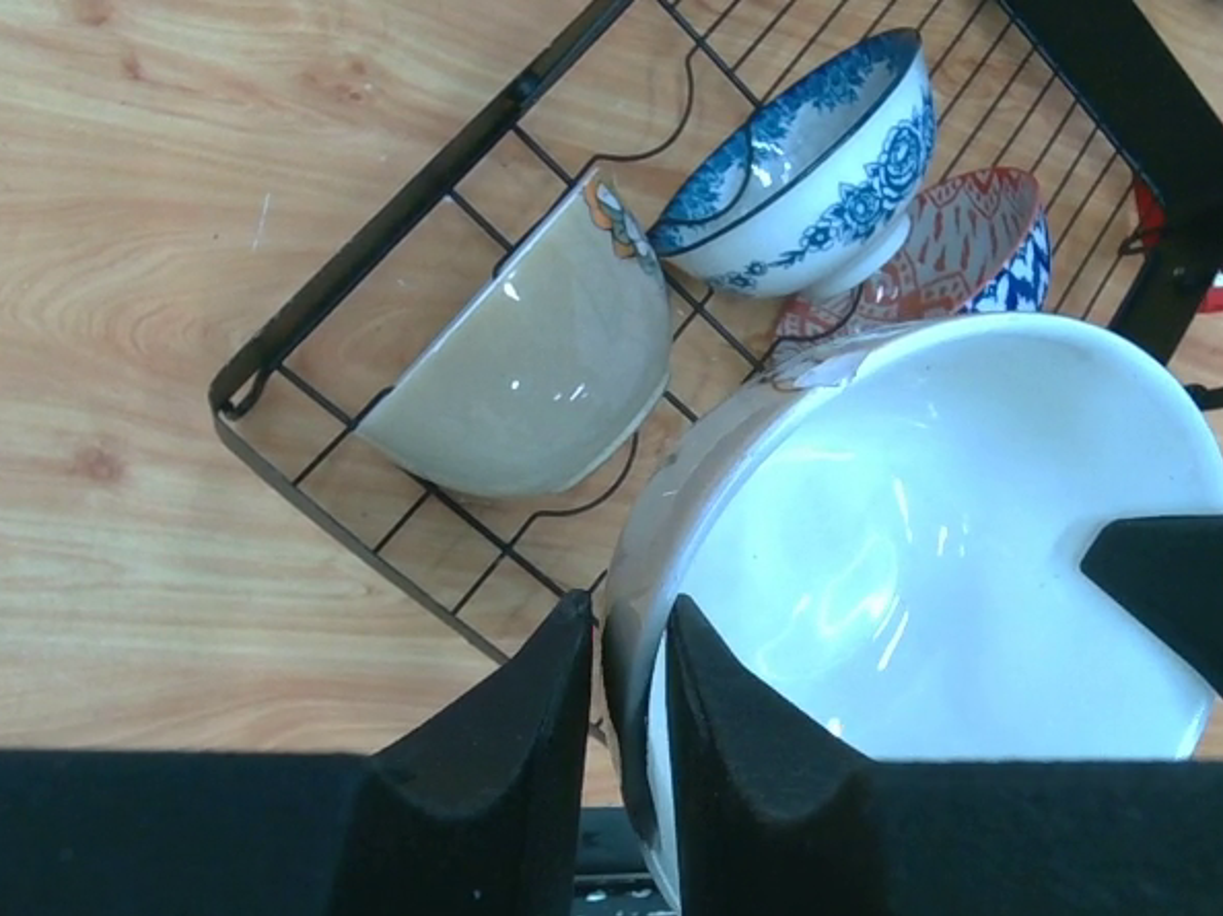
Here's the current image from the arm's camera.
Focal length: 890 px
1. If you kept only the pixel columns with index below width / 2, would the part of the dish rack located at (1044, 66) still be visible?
No
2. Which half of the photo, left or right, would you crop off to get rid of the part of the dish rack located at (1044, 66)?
Right
